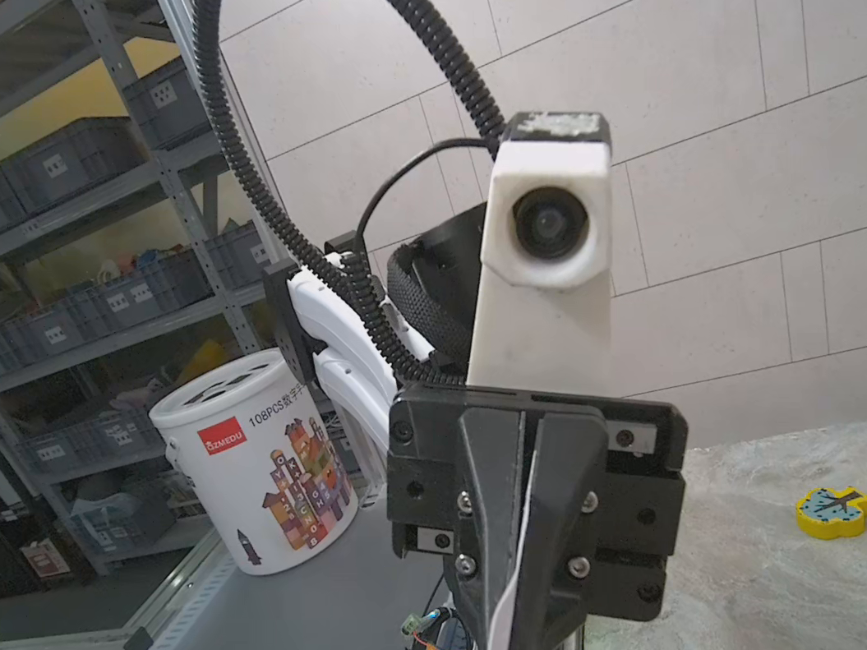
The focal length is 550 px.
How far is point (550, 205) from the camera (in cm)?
15.8
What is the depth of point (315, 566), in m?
0.69
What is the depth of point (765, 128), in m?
0.55
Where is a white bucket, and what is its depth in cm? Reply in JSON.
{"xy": [239, 422], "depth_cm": 63.6}
